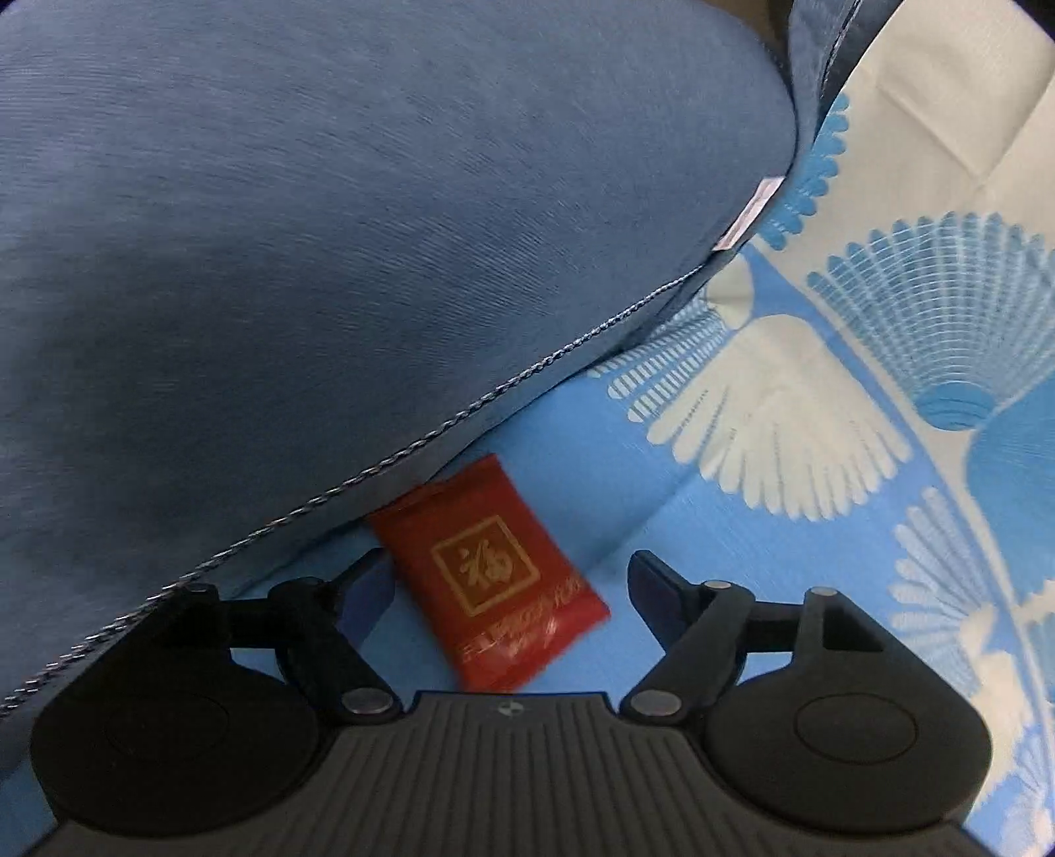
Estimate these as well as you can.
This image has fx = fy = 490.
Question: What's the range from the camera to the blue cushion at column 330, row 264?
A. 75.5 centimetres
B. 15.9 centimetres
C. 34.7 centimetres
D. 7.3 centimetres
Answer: D.

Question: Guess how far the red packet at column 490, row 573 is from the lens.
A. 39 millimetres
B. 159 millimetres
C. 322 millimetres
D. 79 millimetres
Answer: B.

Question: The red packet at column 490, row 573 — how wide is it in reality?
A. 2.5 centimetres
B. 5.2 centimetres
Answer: B.

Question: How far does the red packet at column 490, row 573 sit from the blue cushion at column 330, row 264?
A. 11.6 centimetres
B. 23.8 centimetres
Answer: A.

